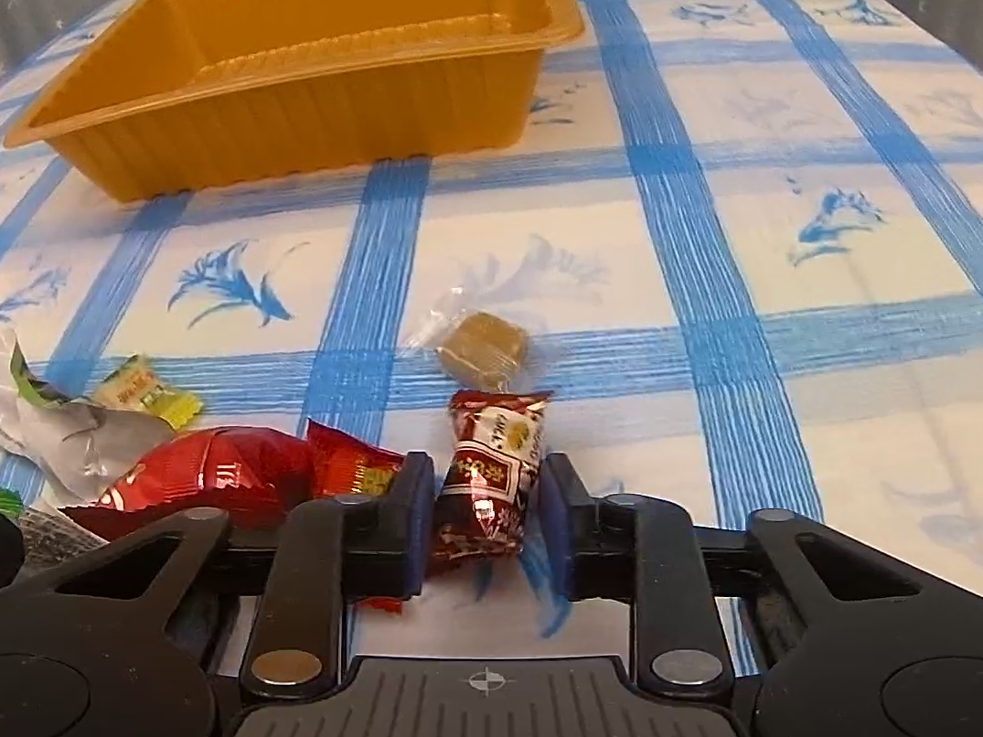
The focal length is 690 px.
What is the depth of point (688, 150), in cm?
27.8
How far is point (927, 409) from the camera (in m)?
0.166
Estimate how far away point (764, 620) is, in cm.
7.2
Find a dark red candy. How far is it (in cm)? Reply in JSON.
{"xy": [492, 478], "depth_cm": 13.6}
